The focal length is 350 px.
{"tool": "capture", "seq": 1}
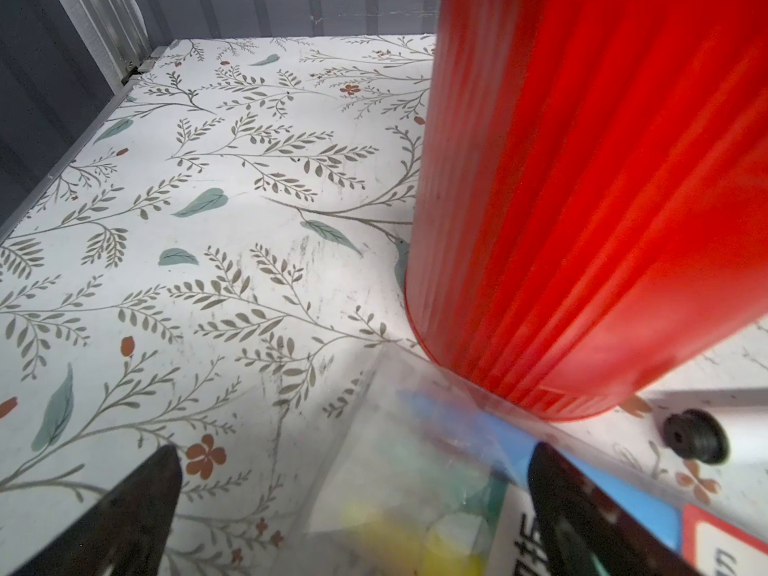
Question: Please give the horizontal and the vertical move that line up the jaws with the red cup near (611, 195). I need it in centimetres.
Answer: Right by 4.3 cm, up by 7.1 cm

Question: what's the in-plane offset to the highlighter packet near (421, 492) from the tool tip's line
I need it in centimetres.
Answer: Right by 2.1 cm, down by 1.8 cm

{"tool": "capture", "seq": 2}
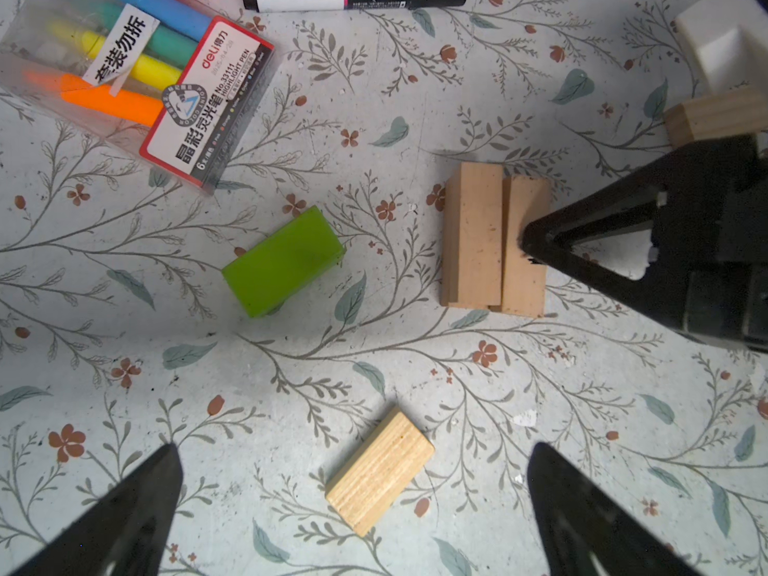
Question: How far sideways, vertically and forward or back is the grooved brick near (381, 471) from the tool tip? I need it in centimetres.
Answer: Right by 1.6 cm, down by 9.5 cm, forward by 6.4 cm

